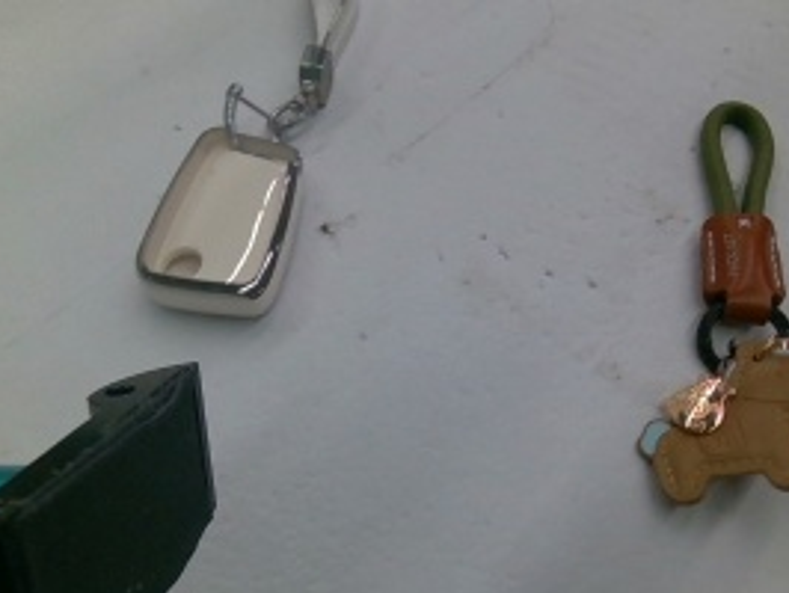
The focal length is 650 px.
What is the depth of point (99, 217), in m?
0.211
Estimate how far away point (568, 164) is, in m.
0.235
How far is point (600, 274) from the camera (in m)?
0.210
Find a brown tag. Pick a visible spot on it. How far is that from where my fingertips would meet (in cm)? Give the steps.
Where the fingertips would meet: at (505, 398), depth: about 11.4 cm
Brown tag: at (745, 286), depth: about 19.3 cm
Forward = object depth - fingertip depth = 19.3 - 11.4 = 7.9 cm
Right of the fingertips: about 7.9 cm
Down from the fingertips: about -2.9 cm
Distance = sqrt(forward^2 + right^2 + down^2) = sqrt(7.9^2 + 7.9^2 + (-2.9)^2) = 11.5 cm
